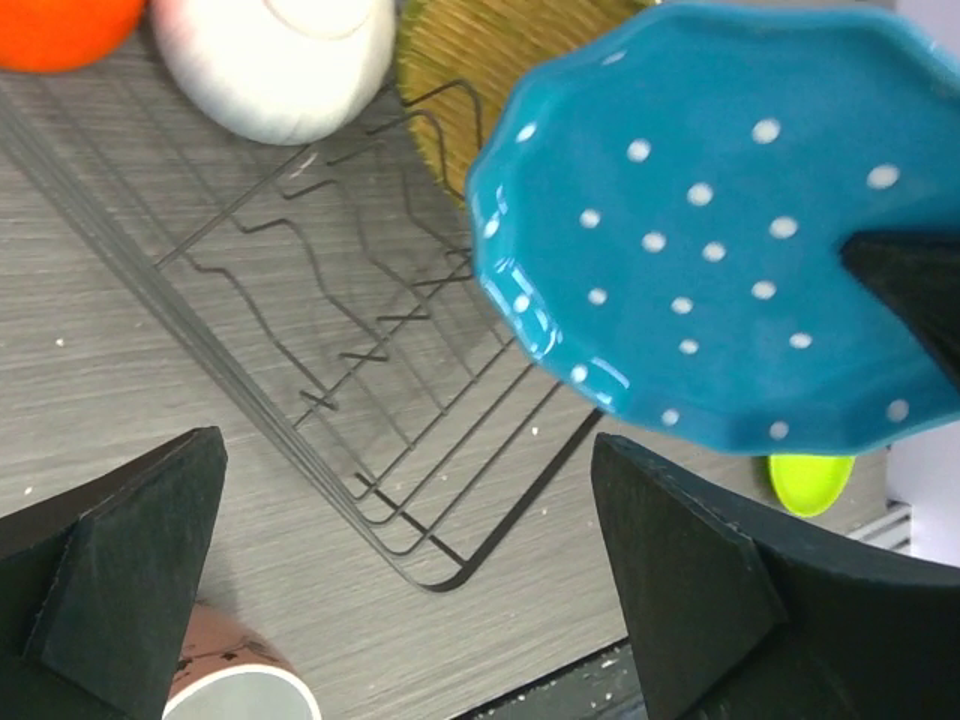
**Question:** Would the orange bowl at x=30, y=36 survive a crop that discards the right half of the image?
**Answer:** yes

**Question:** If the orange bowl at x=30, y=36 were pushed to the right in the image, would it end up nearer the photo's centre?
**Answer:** yes

